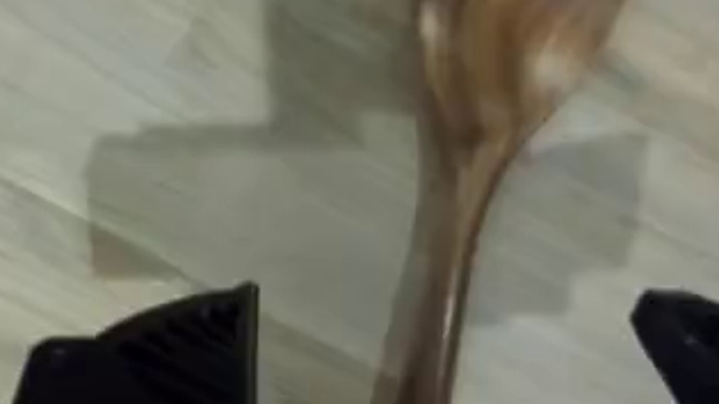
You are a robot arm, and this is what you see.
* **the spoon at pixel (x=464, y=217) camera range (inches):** 11
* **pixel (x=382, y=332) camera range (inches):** 12
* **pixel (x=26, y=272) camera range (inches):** 11
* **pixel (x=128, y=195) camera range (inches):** 11
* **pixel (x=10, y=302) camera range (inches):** 11
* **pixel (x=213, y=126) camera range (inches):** 11
